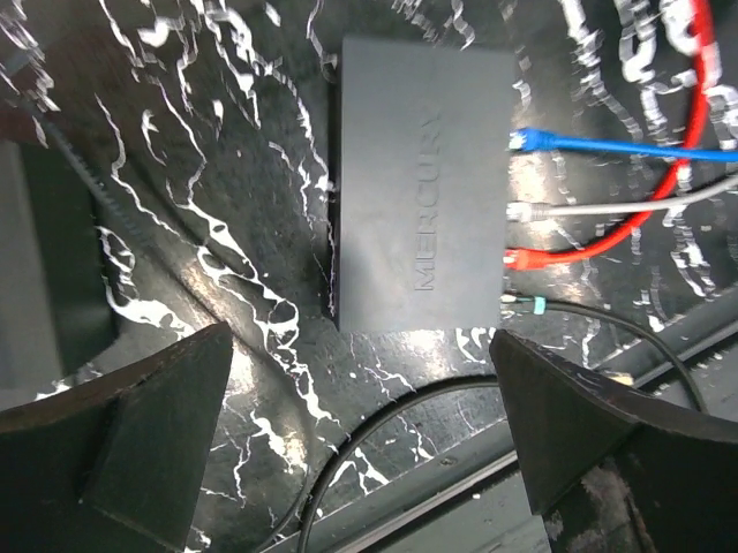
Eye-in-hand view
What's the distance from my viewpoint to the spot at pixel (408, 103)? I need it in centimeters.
24.2
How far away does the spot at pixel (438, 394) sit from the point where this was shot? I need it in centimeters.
29.3
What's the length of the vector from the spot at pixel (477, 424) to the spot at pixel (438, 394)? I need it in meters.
0.042
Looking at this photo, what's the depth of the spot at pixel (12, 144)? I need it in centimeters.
18.6
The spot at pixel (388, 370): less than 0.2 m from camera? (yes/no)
no
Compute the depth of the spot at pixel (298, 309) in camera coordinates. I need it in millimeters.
273
